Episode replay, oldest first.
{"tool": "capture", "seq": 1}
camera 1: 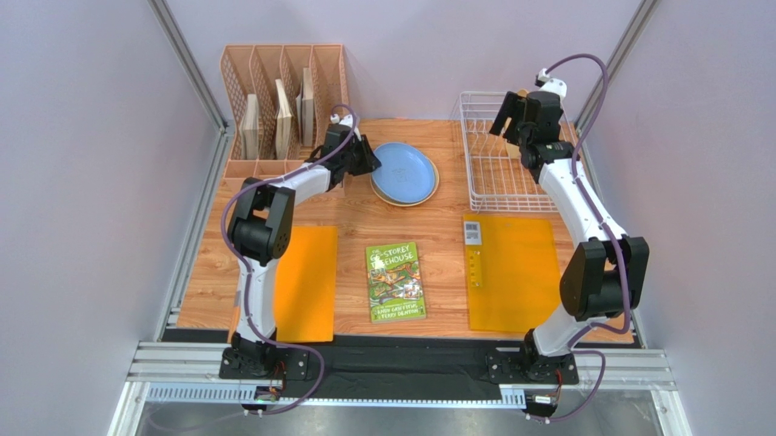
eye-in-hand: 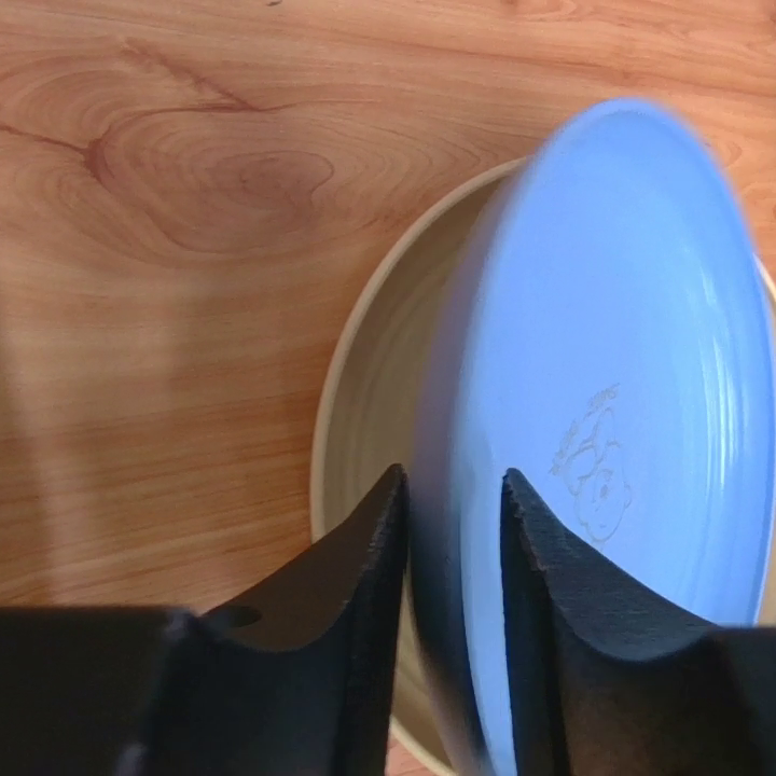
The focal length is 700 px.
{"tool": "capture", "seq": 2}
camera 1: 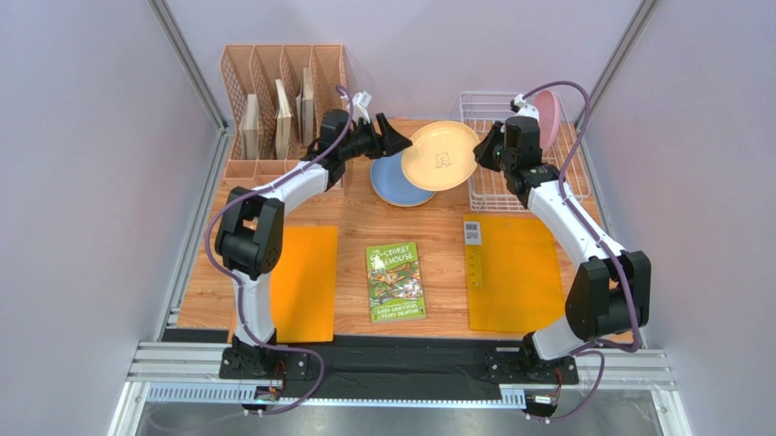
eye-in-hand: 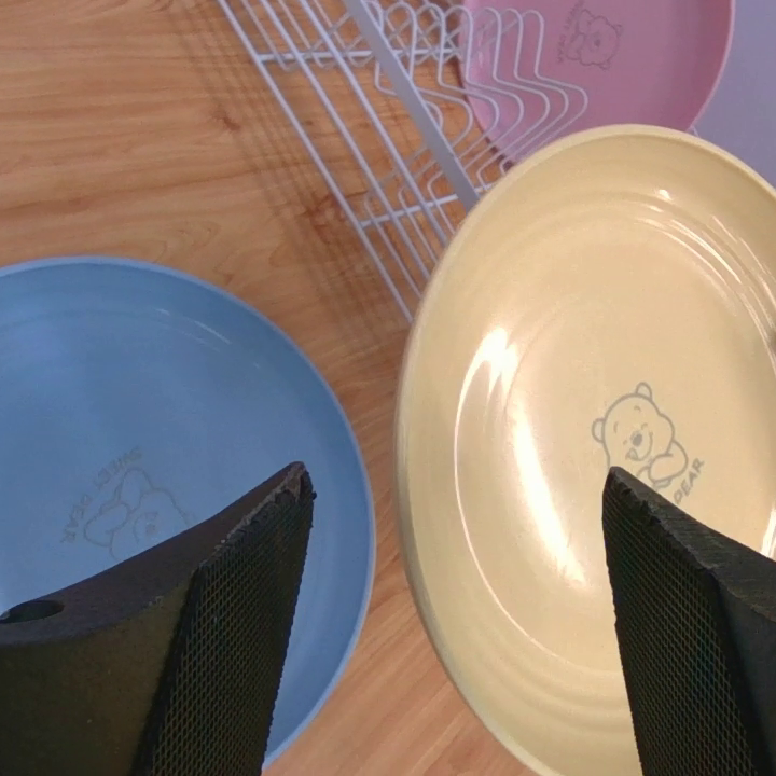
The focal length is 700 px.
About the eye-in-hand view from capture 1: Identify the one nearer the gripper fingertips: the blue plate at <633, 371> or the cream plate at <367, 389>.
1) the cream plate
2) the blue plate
1) the cream plate
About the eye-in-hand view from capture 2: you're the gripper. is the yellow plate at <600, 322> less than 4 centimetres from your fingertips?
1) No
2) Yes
1) No
